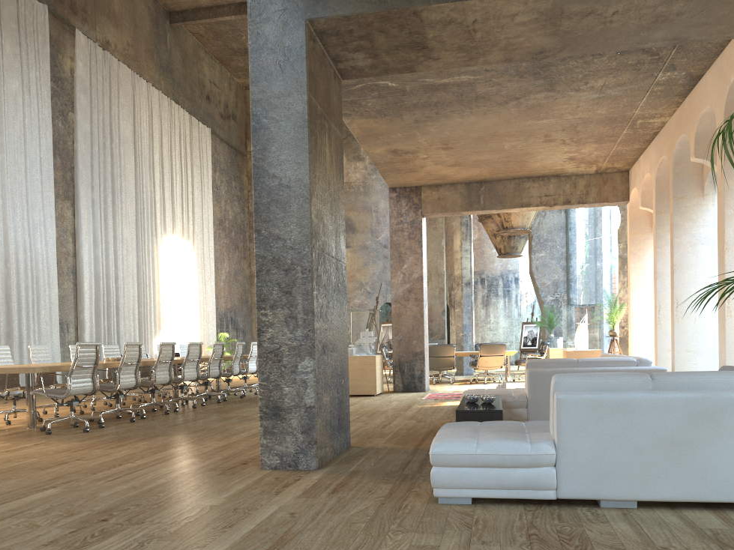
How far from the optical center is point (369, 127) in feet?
30.4

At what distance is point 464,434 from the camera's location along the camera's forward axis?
3785 mm

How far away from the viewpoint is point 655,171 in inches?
394

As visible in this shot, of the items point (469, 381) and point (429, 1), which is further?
point (469, 381)

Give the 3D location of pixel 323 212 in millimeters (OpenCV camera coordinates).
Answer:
(-339, -478, 5240)

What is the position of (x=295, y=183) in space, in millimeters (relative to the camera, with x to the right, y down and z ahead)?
(-519, -653, 4930)

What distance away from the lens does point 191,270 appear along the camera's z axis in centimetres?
2172

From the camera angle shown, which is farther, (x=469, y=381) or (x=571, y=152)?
(x=469, y=381)

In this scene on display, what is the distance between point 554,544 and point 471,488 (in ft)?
2.60

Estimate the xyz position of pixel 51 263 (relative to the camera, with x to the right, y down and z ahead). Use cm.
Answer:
(-706, -25, 1488)

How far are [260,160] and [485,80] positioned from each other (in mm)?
3734

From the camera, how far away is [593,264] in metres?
45.0

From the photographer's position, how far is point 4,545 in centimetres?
297

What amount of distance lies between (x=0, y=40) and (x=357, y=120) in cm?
923

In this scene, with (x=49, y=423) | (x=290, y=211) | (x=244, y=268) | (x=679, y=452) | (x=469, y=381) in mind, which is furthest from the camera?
(x=244, y=268)

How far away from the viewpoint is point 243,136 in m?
27.8

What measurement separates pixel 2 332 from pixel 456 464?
12.5 meters

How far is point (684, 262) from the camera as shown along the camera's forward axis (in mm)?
8913

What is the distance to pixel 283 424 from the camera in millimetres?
4773

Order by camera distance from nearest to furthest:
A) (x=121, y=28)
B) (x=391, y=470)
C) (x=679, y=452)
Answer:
(x=679, y=452)
(x=391, y=470)
(x=121, y=28)

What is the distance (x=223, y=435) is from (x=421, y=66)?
402 cm

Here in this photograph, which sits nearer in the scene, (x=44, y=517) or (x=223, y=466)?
(x=44, y=517)

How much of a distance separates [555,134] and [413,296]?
401 centimetres
